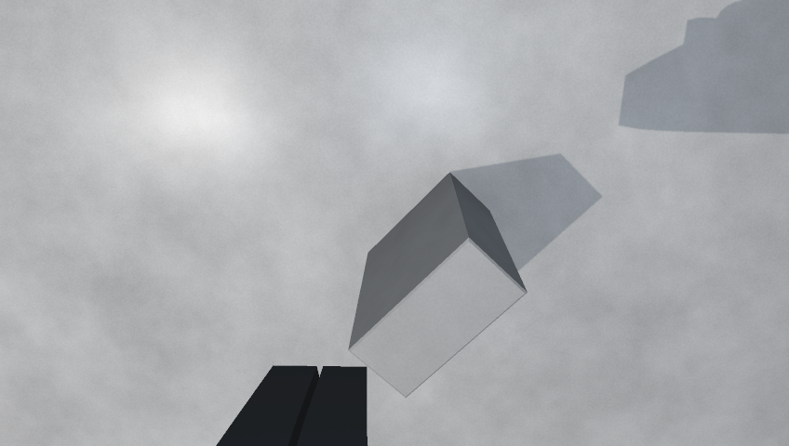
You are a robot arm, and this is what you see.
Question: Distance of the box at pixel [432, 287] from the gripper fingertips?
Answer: 11.2 centimetres

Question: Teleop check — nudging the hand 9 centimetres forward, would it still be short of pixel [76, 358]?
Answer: yes

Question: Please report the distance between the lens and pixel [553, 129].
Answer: 27.0 centimetres

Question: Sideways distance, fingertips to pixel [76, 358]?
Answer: left 17.4 centimetres

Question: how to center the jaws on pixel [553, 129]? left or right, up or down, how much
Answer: right 8.8 centimetres; up 1.2 centimetres

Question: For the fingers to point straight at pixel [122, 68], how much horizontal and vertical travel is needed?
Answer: left 12.1 centimetres; up 4.0 centimetres

